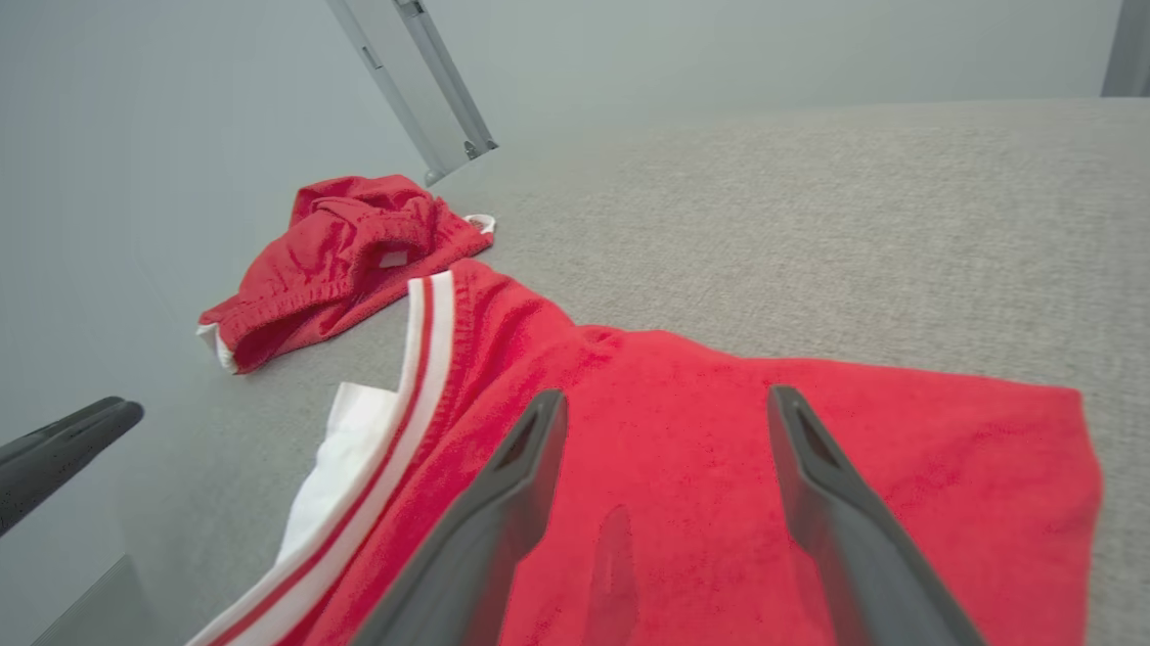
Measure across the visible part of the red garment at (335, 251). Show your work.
Actual size: about 17.6 cm
Opposite edges: (199, 332), (430, 196)
Apparent size = sqrt((430 - 199)^2 + (332 - 196)^2) = 268 px
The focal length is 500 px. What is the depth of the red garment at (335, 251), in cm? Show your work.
Depth = focal length * actual size / apparent size = 500 * 17.6 / 268 = 32.8 cm
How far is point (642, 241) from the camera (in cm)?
27.6
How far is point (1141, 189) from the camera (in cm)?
19.1
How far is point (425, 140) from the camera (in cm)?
90.7
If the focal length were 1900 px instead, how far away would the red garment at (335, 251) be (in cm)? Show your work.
Depth = focal length * actual size / apparent size = 1900 * 17.6 / 268 = 124.8 cm
